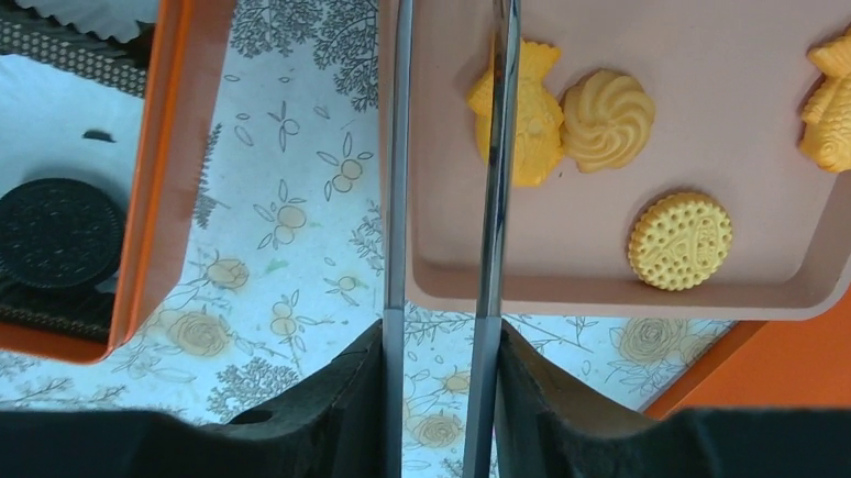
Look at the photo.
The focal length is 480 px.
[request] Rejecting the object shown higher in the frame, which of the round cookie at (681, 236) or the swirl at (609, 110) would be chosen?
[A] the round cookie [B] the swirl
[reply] [A] the round cookie
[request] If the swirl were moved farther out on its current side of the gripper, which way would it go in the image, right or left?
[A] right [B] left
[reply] [A] right
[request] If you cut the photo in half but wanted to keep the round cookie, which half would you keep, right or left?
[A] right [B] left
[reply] [A] right
